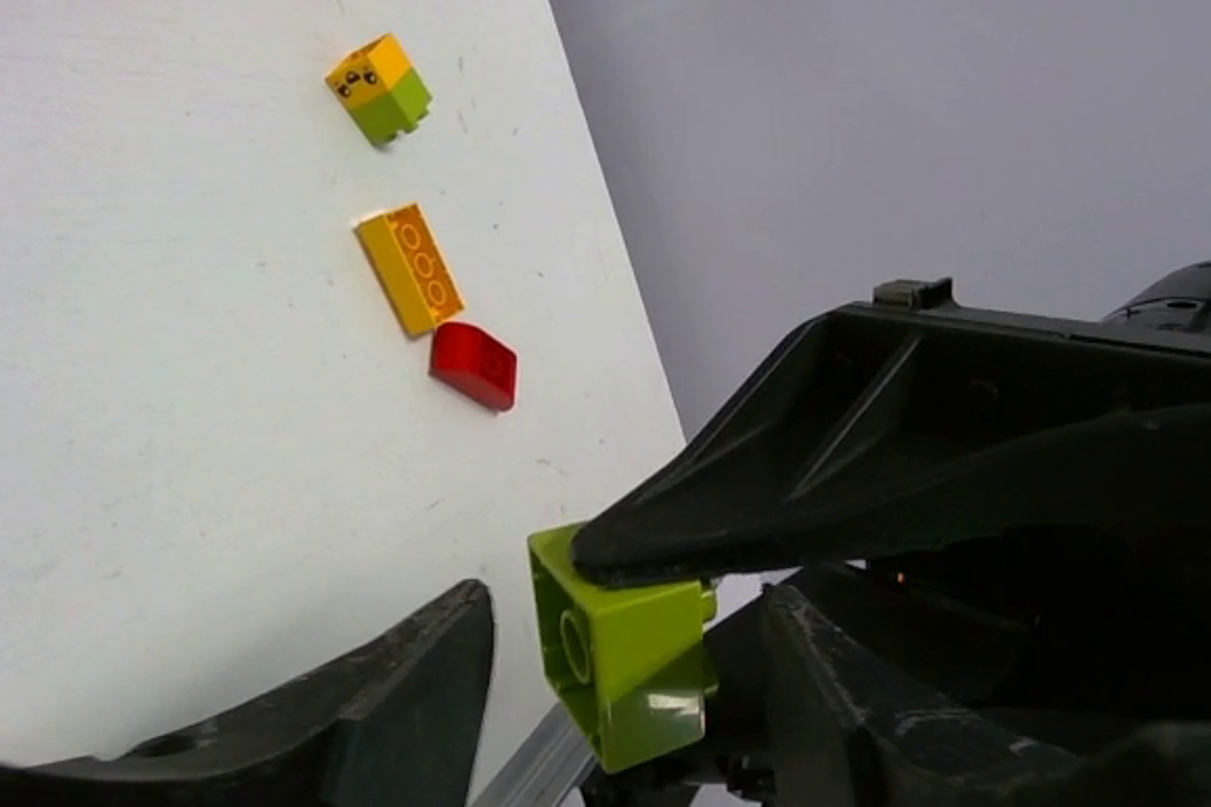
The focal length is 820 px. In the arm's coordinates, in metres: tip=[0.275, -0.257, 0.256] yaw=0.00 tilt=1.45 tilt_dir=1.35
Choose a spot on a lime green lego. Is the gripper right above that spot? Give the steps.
Lime green lego: pixel (624, 657)
Going straight down, the gripper lands at: (624, 601)
Gap right in the picture ≈ -0.012 m
Gap up in the picture ≈ -0.014 m
Picture right, in the arm's axes = (cos(yaw), sin(yaw)) = (cos(0.00), sin(0.00)) = (1.000, 0.000)
Picture up, in the arm's axes = (-sin(yaw), cos(yaw)) = (0.000, 1.000)
Move = gap right * picture right + gap up * picture up = -0.012 * (1.000, 0.000) + (-0.014) * (0.000, 1.000) = (-0.012, -0.014) m
Goal = tip + move = (0.275, -0.257) + (-0.012, -0.014) = (0.263, -0.271) m
Distance to move = sqrt((-0.012)^2 + (-0.014)^2) = 0.018 m
Lined up (within 0.02 m)? 0.018 < 0.02, so yes
